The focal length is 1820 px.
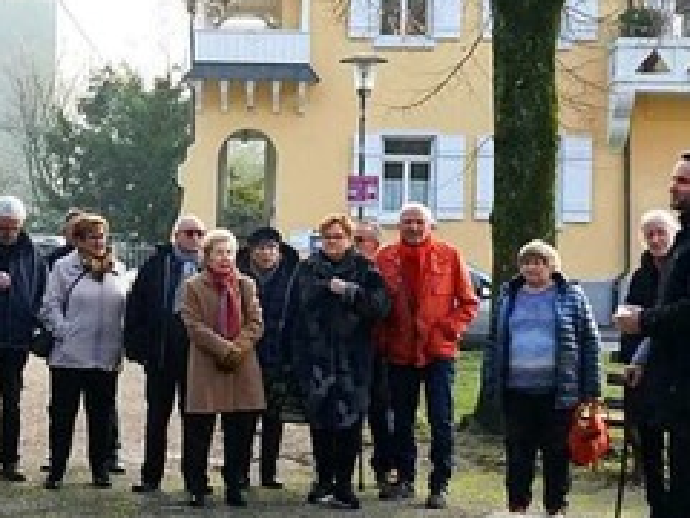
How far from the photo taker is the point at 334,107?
3921 cm

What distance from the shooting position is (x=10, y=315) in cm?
1252

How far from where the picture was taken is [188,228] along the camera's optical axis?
1256cm

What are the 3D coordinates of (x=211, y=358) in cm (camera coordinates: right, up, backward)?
(-86, -64, -1169)

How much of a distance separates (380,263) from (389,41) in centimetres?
2741

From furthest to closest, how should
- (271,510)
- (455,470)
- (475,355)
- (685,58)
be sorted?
(685,58)
(475,355)
(455,470)
(271,510)

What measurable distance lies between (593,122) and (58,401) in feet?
91.0

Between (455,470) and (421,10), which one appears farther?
(421,10)

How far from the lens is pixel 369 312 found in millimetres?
11581

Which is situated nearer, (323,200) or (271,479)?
(271,479)

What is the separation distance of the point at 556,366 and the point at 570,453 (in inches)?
20.4

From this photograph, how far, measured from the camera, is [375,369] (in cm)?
1210

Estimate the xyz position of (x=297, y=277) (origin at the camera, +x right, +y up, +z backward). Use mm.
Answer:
(-310, -122, -11905)

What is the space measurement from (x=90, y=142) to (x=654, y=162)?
16.5m

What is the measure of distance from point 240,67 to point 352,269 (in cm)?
2721

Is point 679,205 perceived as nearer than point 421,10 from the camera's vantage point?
Yes

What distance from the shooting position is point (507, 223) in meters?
16.4

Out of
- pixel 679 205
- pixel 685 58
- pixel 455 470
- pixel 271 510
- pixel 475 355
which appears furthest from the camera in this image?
pixel 685 58

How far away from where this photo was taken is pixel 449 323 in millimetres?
11900

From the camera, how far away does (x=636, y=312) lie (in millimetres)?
9628

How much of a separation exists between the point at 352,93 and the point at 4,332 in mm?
27066

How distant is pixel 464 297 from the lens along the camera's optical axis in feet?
39.4

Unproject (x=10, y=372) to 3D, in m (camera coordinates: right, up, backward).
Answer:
(-2.34, -0.79, -12.58)
